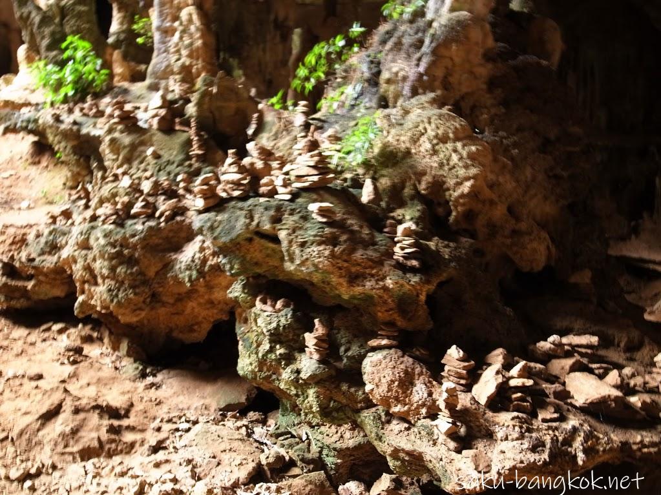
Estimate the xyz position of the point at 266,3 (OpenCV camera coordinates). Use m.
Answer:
(-0.80, -3.04, 6.64)

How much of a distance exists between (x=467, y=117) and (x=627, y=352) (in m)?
2.21

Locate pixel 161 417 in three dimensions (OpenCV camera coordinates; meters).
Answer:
(-1.43, 1.44, 4.50)

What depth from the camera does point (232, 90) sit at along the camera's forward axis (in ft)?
15.6

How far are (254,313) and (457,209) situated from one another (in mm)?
1683

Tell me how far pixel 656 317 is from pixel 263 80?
16.5ft

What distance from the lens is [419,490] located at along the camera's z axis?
12.5 ft

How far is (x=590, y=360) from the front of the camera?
12.1ft

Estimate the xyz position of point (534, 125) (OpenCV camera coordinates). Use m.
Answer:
(1.70, -1.02, 4.45)

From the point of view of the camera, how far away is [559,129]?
14.8 feet

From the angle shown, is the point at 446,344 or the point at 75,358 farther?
the point at 75,358

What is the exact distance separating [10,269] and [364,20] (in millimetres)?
5515

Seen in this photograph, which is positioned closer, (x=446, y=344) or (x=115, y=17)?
(x=446, y=344)

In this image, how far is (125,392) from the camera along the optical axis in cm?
468

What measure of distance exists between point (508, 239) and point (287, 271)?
1.70 m

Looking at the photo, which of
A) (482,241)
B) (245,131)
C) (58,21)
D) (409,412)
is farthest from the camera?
(58,21)

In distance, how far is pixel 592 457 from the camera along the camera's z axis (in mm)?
2987

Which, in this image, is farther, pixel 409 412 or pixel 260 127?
pixel 260 127

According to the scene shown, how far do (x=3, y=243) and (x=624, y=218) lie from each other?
7383mm

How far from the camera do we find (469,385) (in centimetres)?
326

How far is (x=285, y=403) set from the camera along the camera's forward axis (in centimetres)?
443

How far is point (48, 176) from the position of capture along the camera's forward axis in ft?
19.9

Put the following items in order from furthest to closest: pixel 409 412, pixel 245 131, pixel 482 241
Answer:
pixel 245 131 > pixel 482 241 > pixel 409 412
